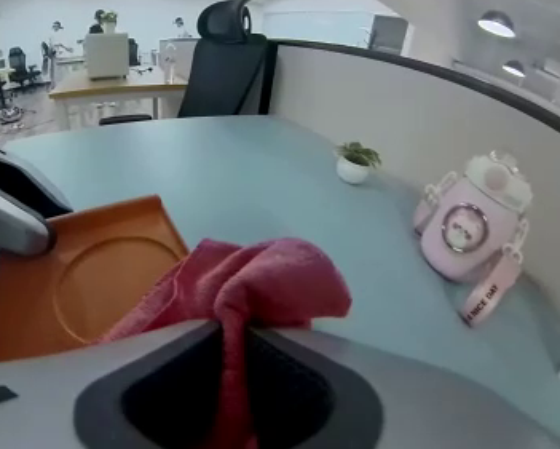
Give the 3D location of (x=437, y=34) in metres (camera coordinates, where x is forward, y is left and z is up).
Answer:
(3.628, -3.326, 3.633)

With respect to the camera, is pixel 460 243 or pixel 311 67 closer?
pixel 460 243

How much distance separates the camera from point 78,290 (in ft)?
0.372

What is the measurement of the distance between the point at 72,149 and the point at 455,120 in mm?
751

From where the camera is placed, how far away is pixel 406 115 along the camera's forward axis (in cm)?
46.8

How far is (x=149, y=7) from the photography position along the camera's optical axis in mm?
3261

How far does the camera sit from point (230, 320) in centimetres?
9.9

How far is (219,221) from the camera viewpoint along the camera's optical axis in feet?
0.977

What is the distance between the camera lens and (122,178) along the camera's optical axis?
31.9 centimetres

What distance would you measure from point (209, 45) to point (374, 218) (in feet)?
3.152

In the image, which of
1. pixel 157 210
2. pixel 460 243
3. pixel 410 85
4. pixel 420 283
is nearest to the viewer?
pixel 157 210

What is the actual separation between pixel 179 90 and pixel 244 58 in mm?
575

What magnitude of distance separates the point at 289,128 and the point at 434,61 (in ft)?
18.265

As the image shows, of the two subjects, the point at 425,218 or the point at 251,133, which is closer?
the point at 425,218

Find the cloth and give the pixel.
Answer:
[246, 275]

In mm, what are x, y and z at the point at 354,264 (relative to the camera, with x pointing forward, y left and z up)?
(292, -92, -49)

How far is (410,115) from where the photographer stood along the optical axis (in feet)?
1.511

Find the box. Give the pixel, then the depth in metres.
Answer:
(82, 282), 0.118 metres

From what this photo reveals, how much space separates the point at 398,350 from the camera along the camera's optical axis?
0.701 ft
